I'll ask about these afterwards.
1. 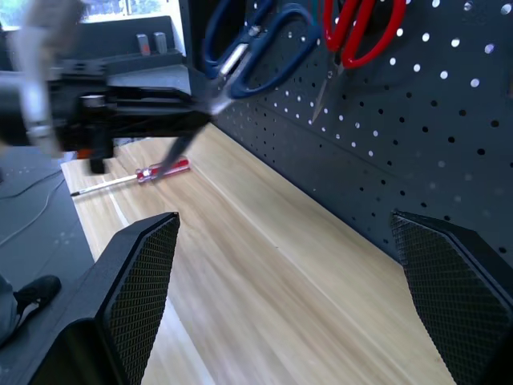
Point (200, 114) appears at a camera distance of 9.4 inches.
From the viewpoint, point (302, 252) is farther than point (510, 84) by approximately 6.6 inches.
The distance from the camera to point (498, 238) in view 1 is 10.5 inches.
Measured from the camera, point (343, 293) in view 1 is 13.3 inches away.
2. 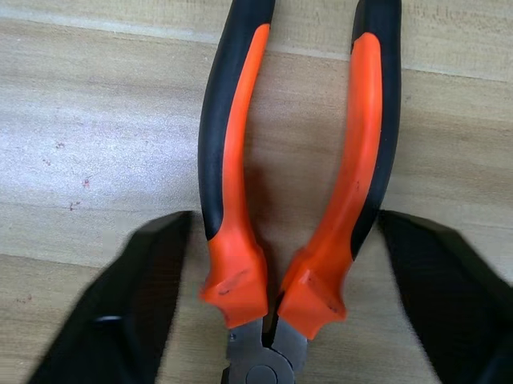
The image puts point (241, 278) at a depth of 3.5 inches.
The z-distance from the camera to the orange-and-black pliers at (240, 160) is 3.4 inches.
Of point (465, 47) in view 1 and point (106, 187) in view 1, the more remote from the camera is point (106, 187) in view 1.
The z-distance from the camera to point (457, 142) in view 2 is 4.2 inches.
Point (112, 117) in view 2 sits 4.1 inches from the camera.
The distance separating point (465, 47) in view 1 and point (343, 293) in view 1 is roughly 9.7 inches.
